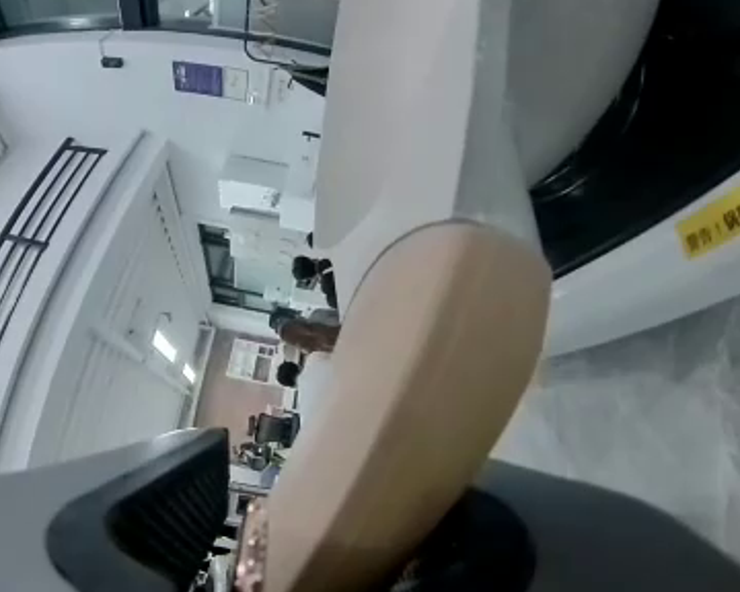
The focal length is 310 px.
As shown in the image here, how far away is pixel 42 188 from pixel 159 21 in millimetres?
2046

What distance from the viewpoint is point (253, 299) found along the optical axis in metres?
4.732

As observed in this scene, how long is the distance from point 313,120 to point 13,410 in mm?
3365

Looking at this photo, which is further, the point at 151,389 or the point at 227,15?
the point at 151,389

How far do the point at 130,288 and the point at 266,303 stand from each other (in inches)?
84.84

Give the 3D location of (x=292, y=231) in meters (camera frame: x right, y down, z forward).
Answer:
(-0.810, -0.701, 3.223)

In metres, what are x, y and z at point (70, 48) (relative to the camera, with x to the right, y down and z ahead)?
(-2.415, -2.201, 1.410)

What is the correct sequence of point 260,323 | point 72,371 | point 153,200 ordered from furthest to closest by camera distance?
point 260,323, point 153,200, point 72,371

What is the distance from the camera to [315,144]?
2.656m

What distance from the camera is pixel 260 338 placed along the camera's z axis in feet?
15.545

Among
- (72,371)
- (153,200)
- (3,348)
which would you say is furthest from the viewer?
(153,200)

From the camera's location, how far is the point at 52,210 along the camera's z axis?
190.0 cm

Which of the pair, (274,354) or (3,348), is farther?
(274,354)

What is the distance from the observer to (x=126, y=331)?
2998mm

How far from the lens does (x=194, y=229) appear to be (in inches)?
151.86

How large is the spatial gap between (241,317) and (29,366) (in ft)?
10.619

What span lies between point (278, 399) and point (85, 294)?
3323 millimetres

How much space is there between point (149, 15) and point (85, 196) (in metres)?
1.719

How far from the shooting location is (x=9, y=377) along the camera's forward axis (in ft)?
3.977

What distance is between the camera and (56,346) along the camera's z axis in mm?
1507

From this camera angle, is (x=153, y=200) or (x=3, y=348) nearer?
(x=3, y=348)

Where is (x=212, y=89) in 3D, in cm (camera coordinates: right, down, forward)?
(-124.2, -177.7, 209.0)

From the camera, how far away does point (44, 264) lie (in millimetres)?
1586
